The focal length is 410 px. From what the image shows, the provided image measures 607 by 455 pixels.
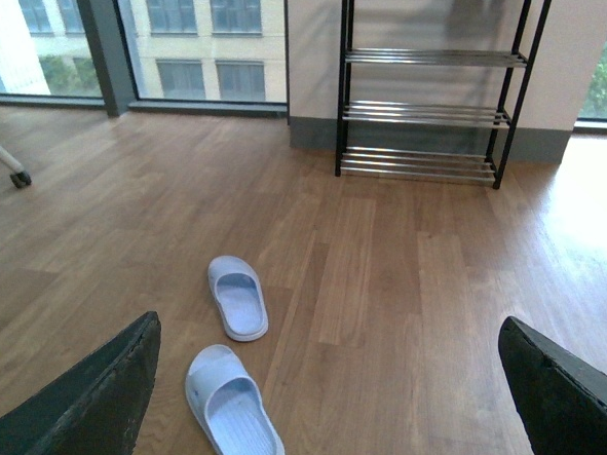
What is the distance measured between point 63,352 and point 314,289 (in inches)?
19.23

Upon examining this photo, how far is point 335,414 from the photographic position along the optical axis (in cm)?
62.3

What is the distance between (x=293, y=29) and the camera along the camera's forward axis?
124.0 cm

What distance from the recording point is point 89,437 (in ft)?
0.23

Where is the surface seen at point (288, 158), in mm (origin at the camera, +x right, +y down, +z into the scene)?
(-55, -242, 1446)

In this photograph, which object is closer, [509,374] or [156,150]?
[509,374]

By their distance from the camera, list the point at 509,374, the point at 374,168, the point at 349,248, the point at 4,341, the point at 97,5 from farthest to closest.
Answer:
the point at 97,5 > the point at 374,168 > the point at 349,248 > the point at 4,341 > the point at 509,374

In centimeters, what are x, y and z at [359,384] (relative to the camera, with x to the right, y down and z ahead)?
(9.3, 25.8, 66.7)

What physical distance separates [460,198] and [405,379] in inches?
26.79

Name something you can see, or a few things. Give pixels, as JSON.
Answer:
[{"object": "shoe rack", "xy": [425, 113]}]

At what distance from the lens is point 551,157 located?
136.2cm

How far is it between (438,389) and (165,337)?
48.8cm

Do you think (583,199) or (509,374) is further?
(583,199)

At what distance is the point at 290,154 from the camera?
1473 millimetres

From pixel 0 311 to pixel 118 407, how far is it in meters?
0.94

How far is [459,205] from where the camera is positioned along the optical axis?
45.50 inches

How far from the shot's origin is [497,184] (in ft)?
4.05

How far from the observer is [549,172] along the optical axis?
1.33 meters
